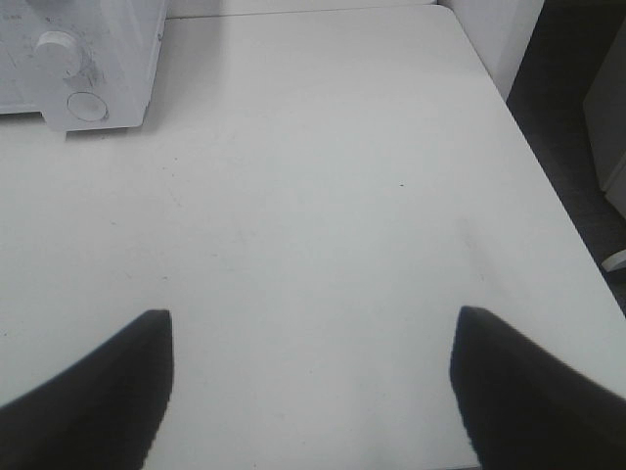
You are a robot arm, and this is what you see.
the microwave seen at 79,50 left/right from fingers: left: 19.4 centimetres
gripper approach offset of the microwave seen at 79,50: 35.3 centimetres
